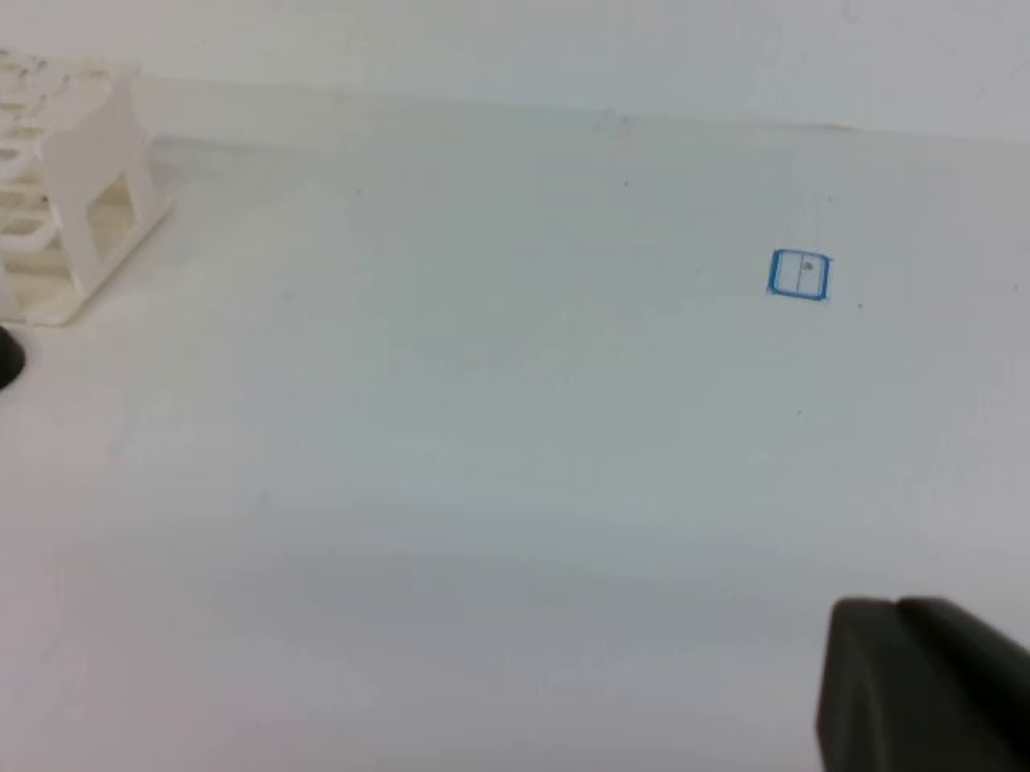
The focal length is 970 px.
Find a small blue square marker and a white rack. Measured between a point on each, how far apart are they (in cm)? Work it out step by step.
Small blue square marker: pixel (799, 274), depth ~ 46.1 cm
White rack: pixel (81, 201), depth ~ 41.3 cm
Difference in the image plane ~ 31.8 cm
Depth difference = 46.1 - 41.3 = 4.8 cm
Straight-line distance = sqrt(difference in the image plane**2 + depth difference**2) = sqrt(31.8**2 + 4.8**2) = 32.2 cm
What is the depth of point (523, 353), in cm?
41.1
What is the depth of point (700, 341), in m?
0.420
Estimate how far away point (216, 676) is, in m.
0.293
